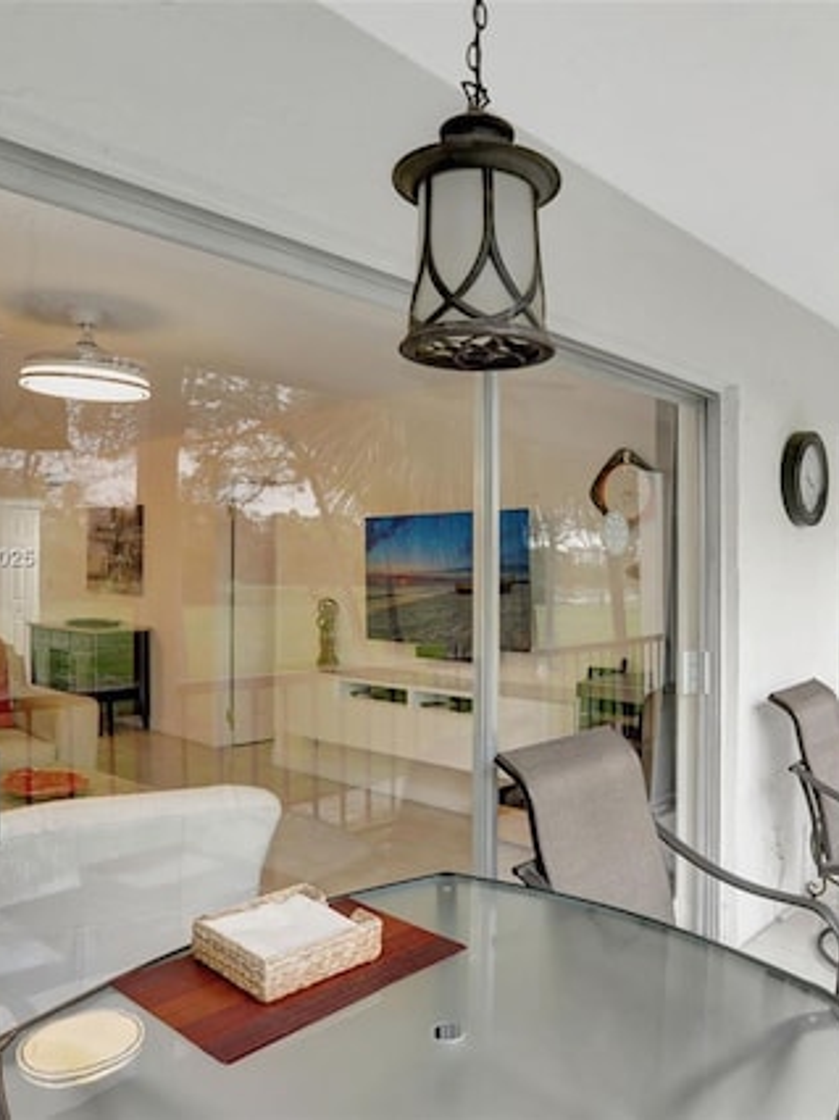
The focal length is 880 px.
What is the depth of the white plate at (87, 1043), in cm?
113.8
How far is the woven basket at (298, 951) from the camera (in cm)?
131.2
